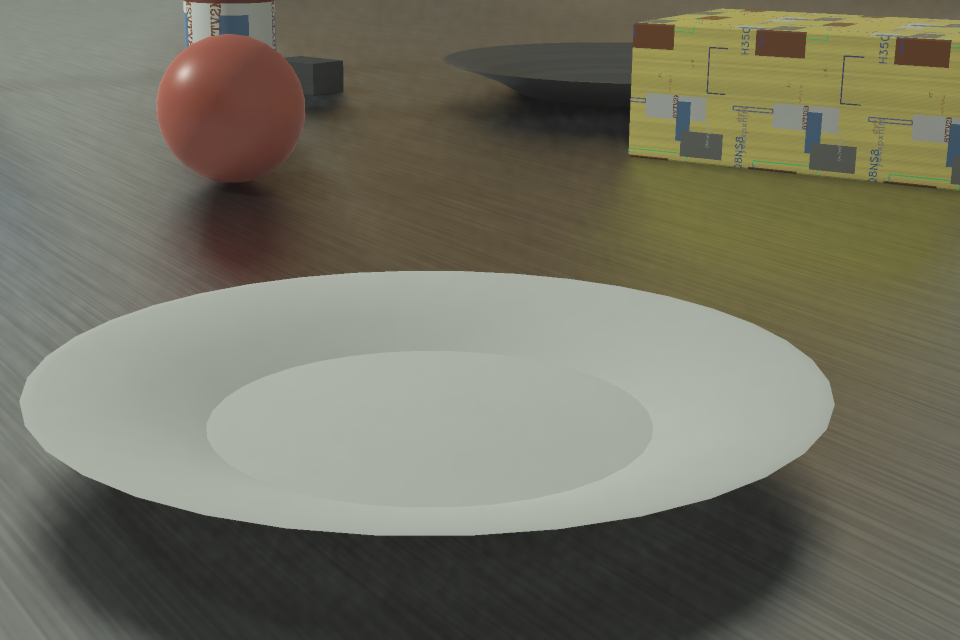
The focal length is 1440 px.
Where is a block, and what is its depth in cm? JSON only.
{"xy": [318, 74], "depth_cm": 94.8}
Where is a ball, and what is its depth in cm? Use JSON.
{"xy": [230, 108], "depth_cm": 62.0}
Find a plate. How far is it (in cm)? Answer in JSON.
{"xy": [427, 403], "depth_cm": 36.3}
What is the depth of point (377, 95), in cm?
95.5
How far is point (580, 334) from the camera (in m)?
0.403
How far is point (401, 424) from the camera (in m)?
0.348
